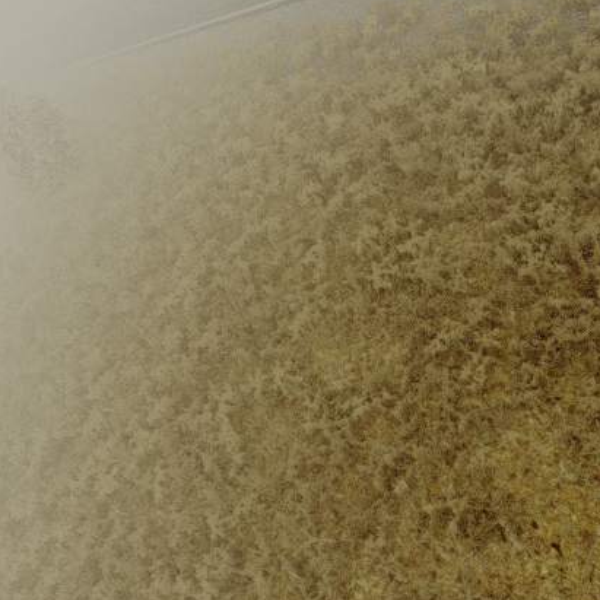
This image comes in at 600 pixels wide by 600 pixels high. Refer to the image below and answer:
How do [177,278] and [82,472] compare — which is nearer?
[82,472]

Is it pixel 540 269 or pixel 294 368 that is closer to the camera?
pixel 540 269

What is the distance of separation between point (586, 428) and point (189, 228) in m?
8.99

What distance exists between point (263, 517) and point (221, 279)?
4246 millimetres

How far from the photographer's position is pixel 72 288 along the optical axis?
42.8 ft

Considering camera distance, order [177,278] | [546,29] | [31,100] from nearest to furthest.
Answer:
[546,29]
[177,278]
[31,100]

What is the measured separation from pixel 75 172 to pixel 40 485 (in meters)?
11.1

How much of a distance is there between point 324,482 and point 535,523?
8.90 ft

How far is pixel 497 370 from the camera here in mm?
6908

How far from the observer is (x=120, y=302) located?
11.3 m

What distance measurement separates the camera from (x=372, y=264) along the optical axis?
810 cm

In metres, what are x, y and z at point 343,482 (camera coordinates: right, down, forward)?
(0.59, 2.61, 7.28)

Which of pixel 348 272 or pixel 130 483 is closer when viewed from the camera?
pixel 348 272

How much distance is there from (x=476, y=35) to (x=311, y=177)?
4.48m

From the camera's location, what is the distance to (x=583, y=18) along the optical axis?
27.8ft

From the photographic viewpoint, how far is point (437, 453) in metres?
6.64

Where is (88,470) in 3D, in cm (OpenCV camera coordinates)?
(-423, 334, 935)

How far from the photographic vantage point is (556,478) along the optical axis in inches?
241

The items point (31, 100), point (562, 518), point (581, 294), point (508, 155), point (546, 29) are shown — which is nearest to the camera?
point (562, 518)

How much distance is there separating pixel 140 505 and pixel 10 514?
3.83m

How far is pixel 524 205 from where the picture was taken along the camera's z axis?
25.0 feet

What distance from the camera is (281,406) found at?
328 inches

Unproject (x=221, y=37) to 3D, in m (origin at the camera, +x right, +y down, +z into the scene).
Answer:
(-2.89, -9.62, 15.87)
